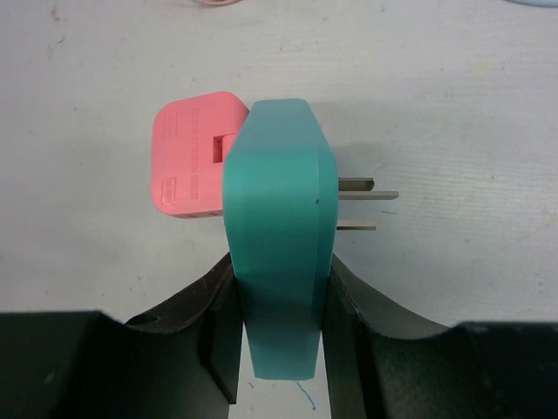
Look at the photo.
**Question:** What's the range from the camera to the surface at 225,67? Round it.
**Answer:** Approx. 12in

**Question:** What's the range from the camera to the pink adapter near 187,165? Round it.
**Answer:** Approx. 7in

**Question:** What's the range from the camera to the surface at 520,269? Round it.
**Answer:** Approx. 8in

**Question:** What's the range from the camera to the surface at 519,212? Round it.
**Answer:** Approx. 8in

**Question:** What's the range from the camera to the teal plug near 276,191? Round it.
**Answer:** Approx. 4in

**Question:** What's the range from the camera to the surface at 214,121? Round it.
**Answer:** Approx. 7in

**Question:** Which is the closer of the two, the surface at 238,247 or the surface at 539,378?
**Answer:** The surface at 539,378

